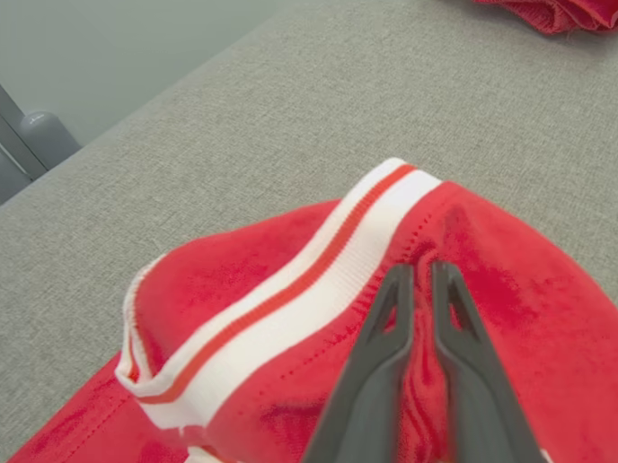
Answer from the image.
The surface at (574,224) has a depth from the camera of 21 centimeters.
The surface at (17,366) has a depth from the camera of 20 centimeters.
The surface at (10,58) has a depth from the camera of 51 centimeters.
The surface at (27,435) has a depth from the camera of 18 centimeters.
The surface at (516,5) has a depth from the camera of 32 centimeters.
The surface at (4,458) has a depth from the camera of 18 centimeters.
